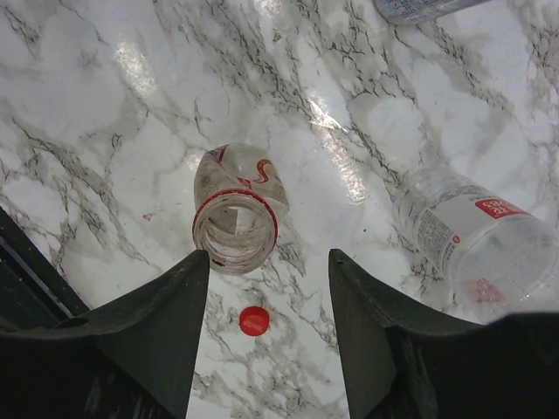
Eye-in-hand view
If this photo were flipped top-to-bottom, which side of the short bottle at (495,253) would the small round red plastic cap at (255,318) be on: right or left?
Left.

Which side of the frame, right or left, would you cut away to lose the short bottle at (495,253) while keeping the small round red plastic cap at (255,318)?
Right.

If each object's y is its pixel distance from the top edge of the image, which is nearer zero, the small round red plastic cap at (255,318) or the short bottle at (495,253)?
The short bottle.

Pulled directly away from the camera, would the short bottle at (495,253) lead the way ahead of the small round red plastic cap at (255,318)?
No.

